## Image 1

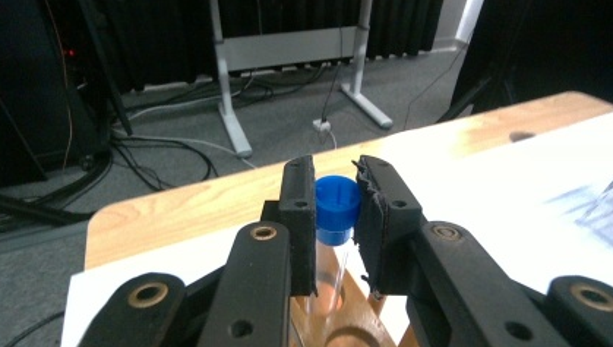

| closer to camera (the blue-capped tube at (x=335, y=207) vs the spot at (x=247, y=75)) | The blue-capped tube at (x=335, y=207). |
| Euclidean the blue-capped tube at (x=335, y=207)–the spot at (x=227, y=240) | 19.9 cm. |
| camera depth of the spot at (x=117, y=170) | 132.2 cm. |
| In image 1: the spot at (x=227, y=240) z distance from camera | 27.0 cm. |
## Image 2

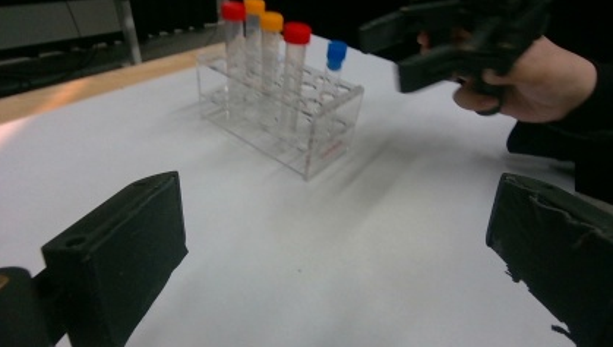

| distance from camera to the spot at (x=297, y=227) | 25.6 cm. |
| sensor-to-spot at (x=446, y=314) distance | 21.3 cm. |
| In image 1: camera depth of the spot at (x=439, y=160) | 40.5 cm. |
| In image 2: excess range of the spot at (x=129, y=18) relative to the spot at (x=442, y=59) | 130.6 cm. |
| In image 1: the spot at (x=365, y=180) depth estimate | 9.2 cm. |
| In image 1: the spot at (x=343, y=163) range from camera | 39.5 cm. |
